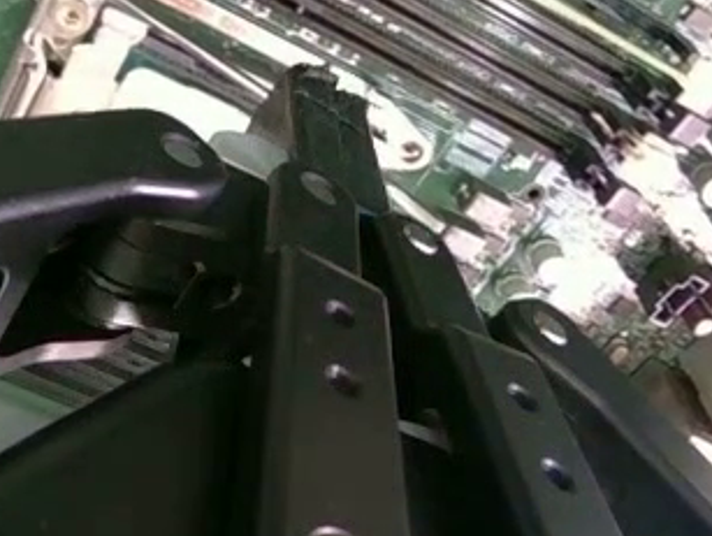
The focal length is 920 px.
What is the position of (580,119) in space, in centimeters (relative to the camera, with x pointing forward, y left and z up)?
(20.8, -4.9, 3.3)

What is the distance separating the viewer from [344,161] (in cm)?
14.1

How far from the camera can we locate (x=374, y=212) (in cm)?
13.3

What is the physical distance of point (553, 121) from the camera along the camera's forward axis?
0.21m

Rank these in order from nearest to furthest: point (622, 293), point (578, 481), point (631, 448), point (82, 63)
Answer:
point (578, 481)
point (631, 448)
point (82, 63)
point (622, 293)

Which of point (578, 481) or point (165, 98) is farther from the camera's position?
point (165, 98)

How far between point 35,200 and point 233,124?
0.353 feet

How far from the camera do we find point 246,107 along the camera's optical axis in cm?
19.7

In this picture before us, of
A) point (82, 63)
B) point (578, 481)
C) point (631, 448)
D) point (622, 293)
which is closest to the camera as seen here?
point (578, 481)

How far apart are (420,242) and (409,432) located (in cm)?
3.8

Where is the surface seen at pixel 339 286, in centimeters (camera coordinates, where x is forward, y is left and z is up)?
(10.1, 0.2, -0.2)

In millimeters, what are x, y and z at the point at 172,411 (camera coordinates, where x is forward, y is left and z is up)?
(83, 17, -13)

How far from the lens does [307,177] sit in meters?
0.12

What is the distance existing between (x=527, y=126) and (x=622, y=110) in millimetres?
20

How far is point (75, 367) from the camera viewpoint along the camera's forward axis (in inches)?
9.54

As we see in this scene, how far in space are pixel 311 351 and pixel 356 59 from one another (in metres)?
0.12

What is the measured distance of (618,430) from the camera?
0.11m

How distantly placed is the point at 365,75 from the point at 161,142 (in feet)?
0.31

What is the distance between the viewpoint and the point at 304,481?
7.3 cm

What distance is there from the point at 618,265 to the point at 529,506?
16.4 cm

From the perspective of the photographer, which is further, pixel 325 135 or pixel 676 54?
pixel 676 54

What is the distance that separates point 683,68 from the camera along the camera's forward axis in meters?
0.19

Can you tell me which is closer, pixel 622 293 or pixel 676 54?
pixel 676 54
